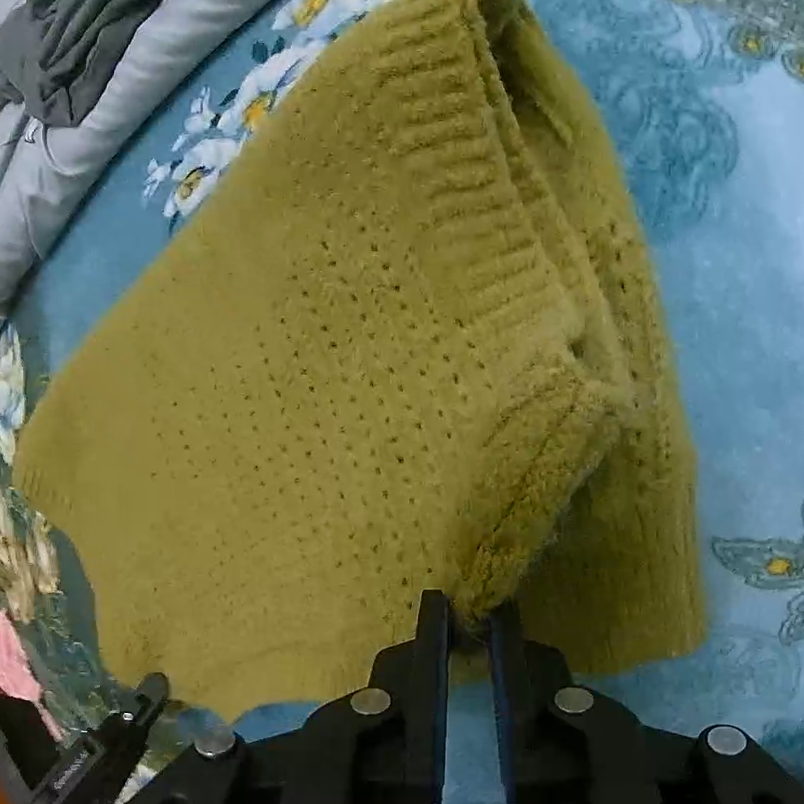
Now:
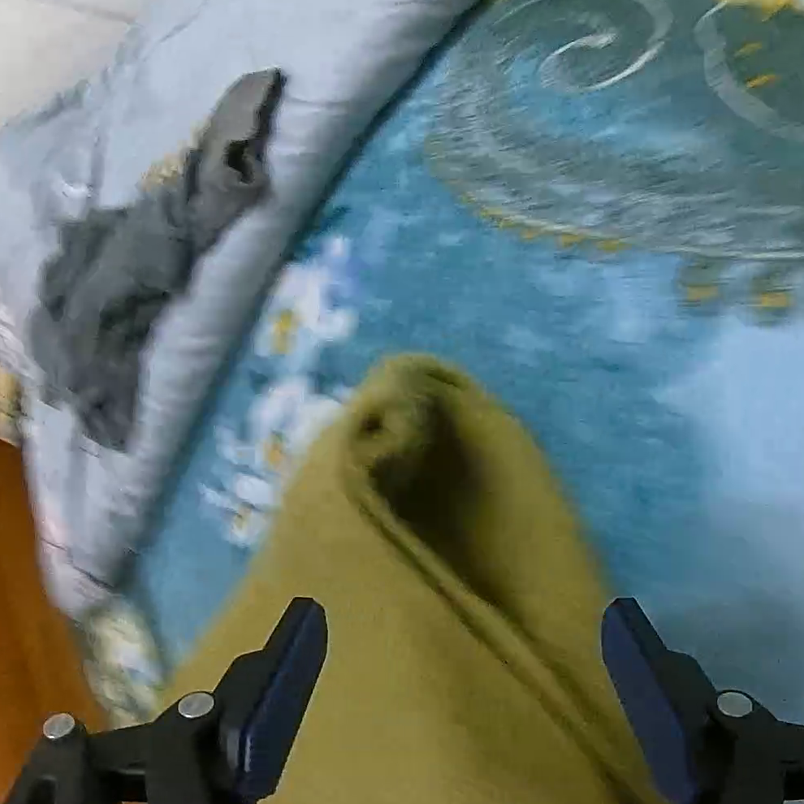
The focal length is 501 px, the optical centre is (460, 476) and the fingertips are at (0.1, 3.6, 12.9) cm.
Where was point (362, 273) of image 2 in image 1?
out of view
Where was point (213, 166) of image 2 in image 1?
out of view
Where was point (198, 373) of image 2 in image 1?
[203, 38]
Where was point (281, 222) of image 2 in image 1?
out of view
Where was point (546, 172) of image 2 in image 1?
out of view
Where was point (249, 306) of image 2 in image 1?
out of view
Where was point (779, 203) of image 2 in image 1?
out of view
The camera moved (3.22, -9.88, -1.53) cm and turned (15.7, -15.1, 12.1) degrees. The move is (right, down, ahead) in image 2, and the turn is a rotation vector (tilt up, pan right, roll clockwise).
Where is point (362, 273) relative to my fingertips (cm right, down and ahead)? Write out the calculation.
In image 1: out of view, so can't triangulate
Depth: about 23.3 cm
Right of the camera: about -4.9 cm
Down from the camera: about -10.2 cm
From the fingertips = (right, down, depth) - fingertips = (-4.9, -10.2, 23.3) - (0.1, 3.6, 12.9) = (-5.0, -13.8, 10.4) cm
Between the fingers? no
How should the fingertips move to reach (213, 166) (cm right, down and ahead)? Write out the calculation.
In image 1: out of view, so can't triangulate
Depth: about 21.3 cm
Right of the camera: about -13.7 cm
Down from the camera: about -17.2 cm
From the fingertips = (right, down, depth) - fingertips = (-13.7, -17.2, 21.3) - (0.1, 3.6, 12.9) = (-13.8, -20.8, 8.4) cm
Between the fingers? no
